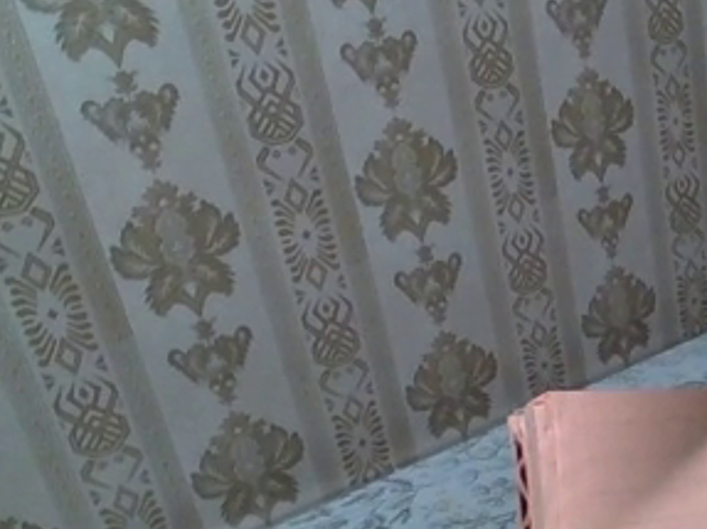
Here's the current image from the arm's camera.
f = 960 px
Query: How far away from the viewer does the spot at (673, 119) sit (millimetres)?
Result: 666 millimetres
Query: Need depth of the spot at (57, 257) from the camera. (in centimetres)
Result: 52.3 centimetres
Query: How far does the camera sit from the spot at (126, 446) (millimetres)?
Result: 549 millimetres
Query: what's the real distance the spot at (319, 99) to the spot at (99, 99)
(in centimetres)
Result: 11.5 centimetres
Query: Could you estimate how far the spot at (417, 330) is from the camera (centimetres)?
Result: 61.1 centimetres
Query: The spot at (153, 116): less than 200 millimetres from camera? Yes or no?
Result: no
